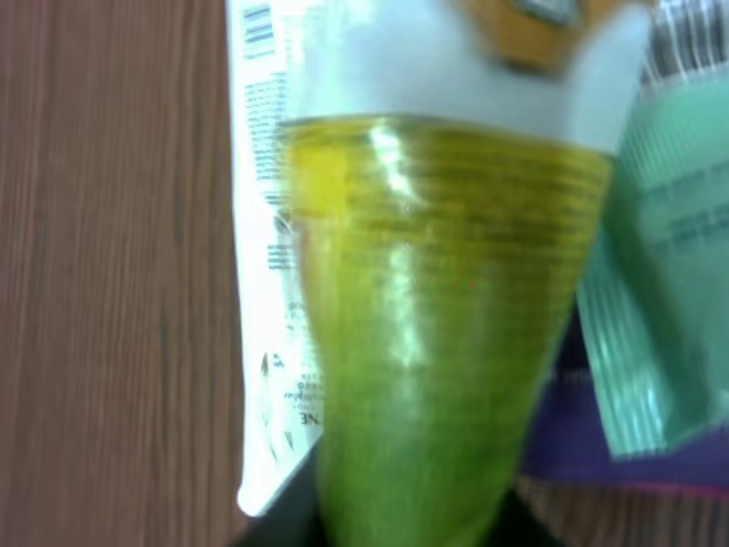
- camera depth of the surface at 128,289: 23.3 centimeters
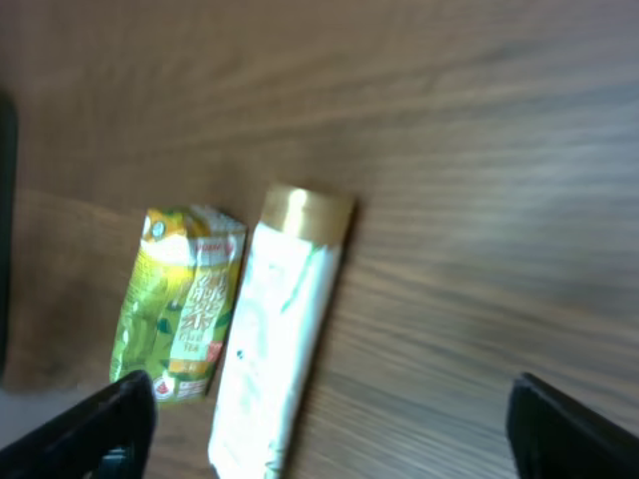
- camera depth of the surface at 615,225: 18.9 centimeters
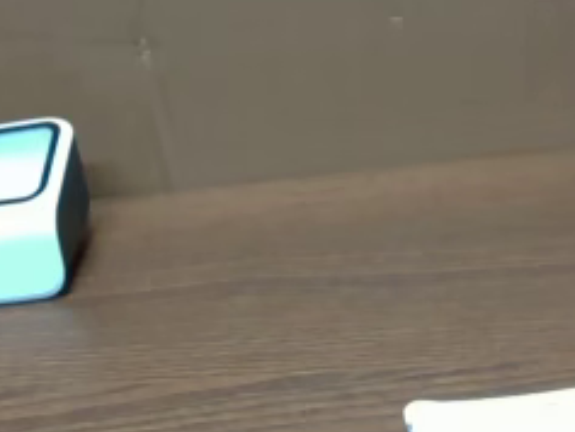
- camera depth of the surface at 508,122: 60.8 centimeters
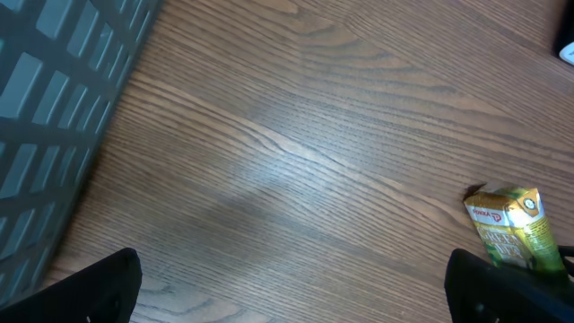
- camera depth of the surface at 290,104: 27.7 centimeters
